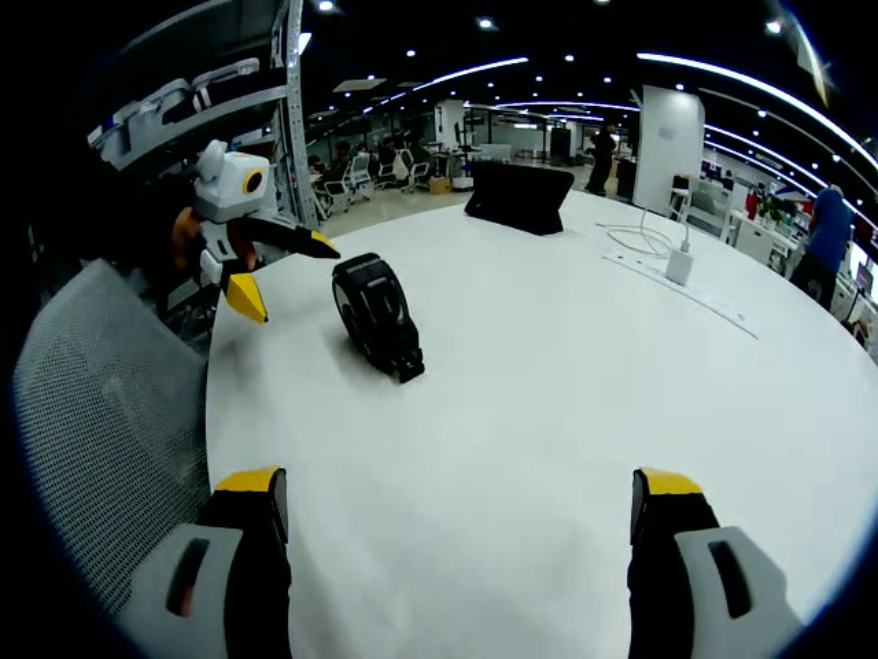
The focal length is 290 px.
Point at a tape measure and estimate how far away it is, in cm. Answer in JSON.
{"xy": [373, 308], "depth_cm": 21.6}
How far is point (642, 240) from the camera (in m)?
0.504
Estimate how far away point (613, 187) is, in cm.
459.7
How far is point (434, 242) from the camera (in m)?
0.494
